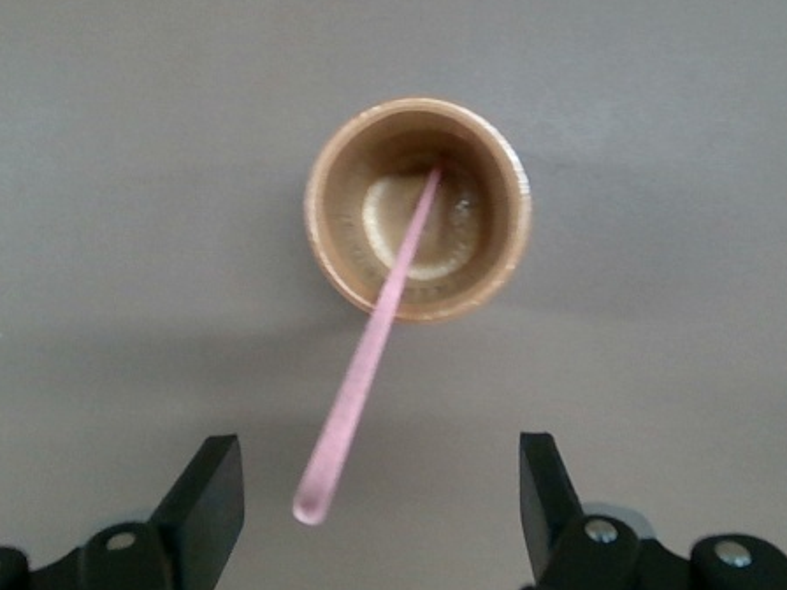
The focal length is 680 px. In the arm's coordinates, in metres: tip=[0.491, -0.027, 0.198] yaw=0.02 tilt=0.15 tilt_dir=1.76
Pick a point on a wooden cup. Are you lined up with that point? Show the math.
Wooden cup: at (512, 215)
Going straight down, the gripper lands at: (411, 341)
Error right in the picture ≈ 0.041 m
Error up in the picture ≈ 0.061 m
Picture right, in the arm's axes = (cos(yaw), sin(yaw)) = (cos(0.02), sin(0.02)) = (1.000, 0.020)
Picture up, in the arm's axes = (-sin(yaw), cos(yaw)) = (-0.020, 1.000)
Move = error right · picture right + error up · picture up = 0.041 · (1.000, 0.020) + 0.061 · (-0.020, 1.000) = (0.040, 0.062) m
New position = tip + move = (0.491, -0.027) + (0.040, 0.062) = (0.531, 0.035) m
Distance to move = √(0.040² + 0.062²) = 0.074 m
Lined up (within 0.02 m)? 0.074 ≥ 0.02, so no
